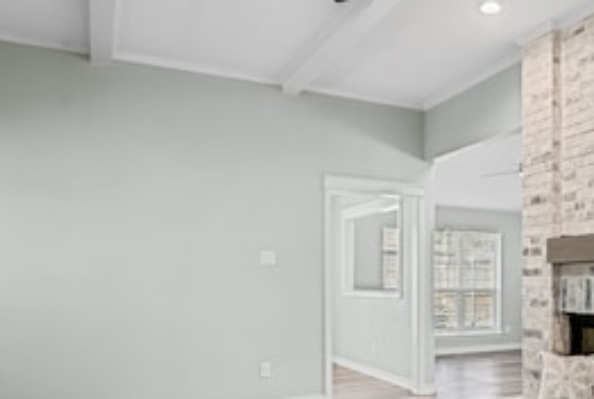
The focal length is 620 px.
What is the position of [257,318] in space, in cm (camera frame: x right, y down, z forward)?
(-30, 103, 547)

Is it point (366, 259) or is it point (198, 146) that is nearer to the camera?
point (198, 146)

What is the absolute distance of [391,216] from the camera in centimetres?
855

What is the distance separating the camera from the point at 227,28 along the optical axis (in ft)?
15.5

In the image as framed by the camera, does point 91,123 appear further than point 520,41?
Yes

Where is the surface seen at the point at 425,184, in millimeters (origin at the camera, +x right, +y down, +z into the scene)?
(1296, -144, 6126)

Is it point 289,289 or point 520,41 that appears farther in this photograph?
point 289,289

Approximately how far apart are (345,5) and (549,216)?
1901mm

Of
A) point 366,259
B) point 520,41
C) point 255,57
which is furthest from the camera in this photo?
point 366,259

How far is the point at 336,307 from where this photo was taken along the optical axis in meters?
8.72

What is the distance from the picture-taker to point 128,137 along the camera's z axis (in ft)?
17.7

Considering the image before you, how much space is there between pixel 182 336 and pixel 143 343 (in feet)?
0.93

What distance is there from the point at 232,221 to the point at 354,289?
341 cm

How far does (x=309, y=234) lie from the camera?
5.66 metres

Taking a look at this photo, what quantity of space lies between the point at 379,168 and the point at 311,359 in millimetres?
1902

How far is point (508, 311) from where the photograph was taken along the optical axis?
9.73 m

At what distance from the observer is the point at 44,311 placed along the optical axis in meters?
5.05

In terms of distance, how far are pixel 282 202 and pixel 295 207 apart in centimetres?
12

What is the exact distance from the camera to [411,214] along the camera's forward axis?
6132 millimetres

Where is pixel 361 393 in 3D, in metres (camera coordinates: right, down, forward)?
(0.65, 1.94, 6.05)

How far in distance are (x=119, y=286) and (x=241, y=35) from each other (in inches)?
83.9

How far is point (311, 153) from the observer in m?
5.80

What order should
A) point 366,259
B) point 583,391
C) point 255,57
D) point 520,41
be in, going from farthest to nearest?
point 366,259
point 255,57
point 520,41
point 583,391
